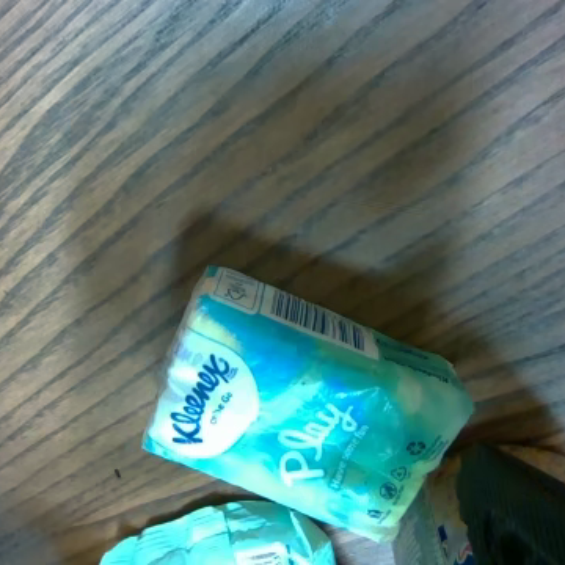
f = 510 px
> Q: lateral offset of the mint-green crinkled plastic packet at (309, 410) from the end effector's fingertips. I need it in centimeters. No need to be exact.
My estimate is 2 cm to the right.
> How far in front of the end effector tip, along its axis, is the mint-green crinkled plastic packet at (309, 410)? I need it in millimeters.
Roughly 31 mm ahead of the tips.
